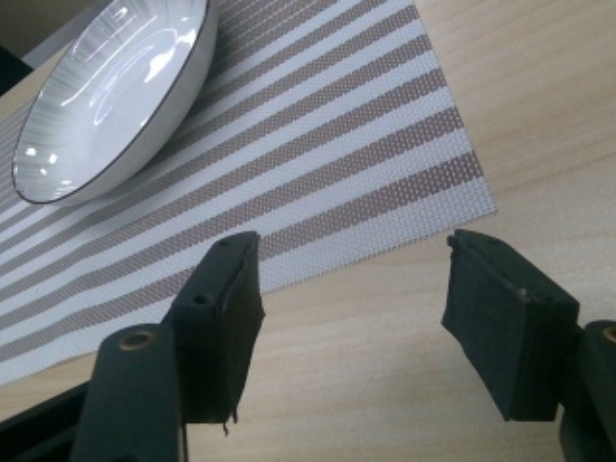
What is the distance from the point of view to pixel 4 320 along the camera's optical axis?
28.2 centimetres

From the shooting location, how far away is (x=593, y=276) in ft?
0.380

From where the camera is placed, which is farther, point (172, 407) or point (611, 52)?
point (611, 52)

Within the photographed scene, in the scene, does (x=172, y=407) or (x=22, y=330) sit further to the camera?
(x=22, y=330)

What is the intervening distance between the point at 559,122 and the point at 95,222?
0.846 ft

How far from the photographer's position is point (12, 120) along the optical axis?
443 mm

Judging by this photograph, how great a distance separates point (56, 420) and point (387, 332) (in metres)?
0.101

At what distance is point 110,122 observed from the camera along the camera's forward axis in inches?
12.17

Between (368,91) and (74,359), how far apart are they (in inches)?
8.09

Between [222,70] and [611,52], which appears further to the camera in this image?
[222,70]

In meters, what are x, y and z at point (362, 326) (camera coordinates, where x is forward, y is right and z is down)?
(0.146, 0.019, 0.033)

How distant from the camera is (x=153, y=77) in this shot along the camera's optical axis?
300 millimetres

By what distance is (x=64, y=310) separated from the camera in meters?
0.247

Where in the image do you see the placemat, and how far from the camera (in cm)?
(314, 145), 19.4 cm

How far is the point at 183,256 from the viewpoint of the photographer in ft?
0.692

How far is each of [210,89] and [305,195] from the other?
12.0 cm

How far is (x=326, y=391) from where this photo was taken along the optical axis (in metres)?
0.144

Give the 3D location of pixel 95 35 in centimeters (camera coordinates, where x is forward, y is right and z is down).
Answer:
(32.4, -16.4, -15.1)
